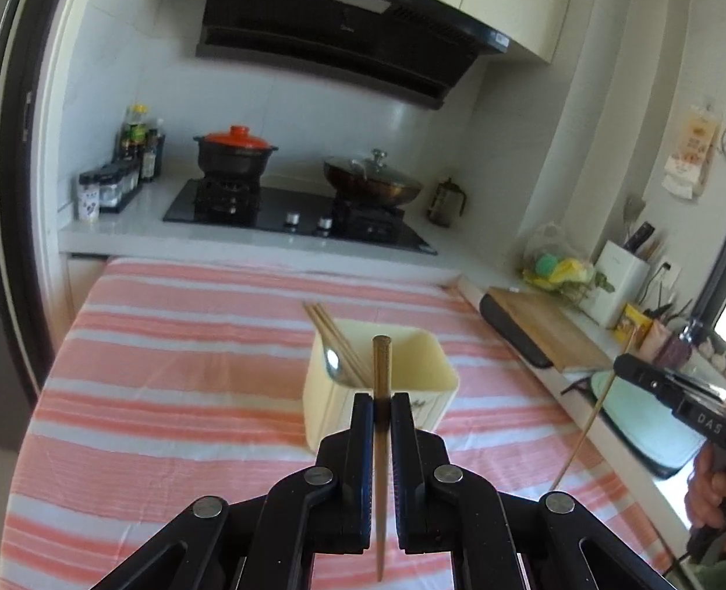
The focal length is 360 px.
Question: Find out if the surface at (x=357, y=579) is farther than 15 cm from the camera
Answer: Yes.

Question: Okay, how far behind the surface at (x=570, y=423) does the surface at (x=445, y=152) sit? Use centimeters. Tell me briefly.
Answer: Roughly 79.2 cm.

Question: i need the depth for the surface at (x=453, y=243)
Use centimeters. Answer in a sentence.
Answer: I'd estimate 120.4 cm.

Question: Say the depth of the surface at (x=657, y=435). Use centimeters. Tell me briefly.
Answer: About 47.2 cm.

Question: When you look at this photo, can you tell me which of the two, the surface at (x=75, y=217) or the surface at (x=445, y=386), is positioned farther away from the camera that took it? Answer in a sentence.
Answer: The farther one is the surface at (x=75, y=217).

